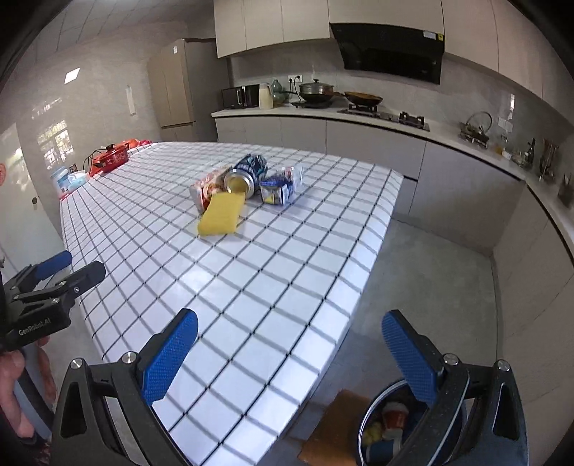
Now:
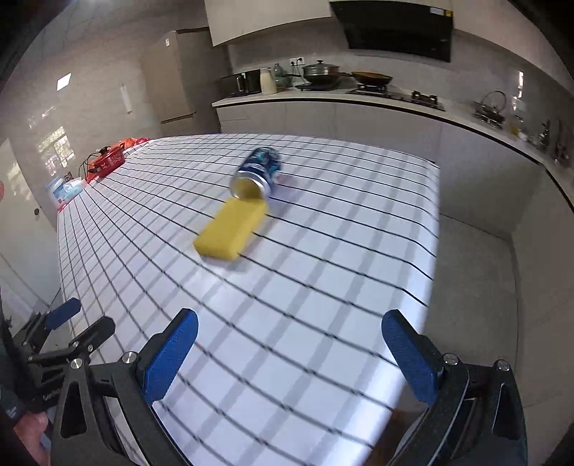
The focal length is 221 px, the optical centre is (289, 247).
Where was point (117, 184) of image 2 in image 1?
[122, 179]
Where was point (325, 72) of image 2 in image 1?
[320, 91]
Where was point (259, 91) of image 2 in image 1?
[256, 106]
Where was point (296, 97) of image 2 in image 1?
[290, 113]
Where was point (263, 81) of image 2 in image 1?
[261, 96]
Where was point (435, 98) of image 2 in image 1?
[422, 118]
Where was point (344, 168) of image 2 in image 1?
[319, 174]
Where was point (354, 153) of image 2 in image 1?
[329, 163]
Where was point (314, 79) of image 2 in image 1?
[308, 97]
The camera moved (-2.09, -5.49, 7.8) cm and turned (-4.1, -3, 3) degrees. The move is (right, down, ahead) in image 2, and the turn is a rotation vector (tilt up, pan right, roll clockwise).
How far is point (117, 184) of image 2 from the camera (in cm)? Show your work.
Match in image 1: (122, 179)
Lens distortion: too large to triangulate
Depth by eye ≈ 56.3 cm
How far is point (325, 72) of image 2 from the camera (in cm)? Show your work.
Match in image 1: (320, 91)
Lens distortion: too large to triangulate
Depth by eye ≈ 134.5 cm
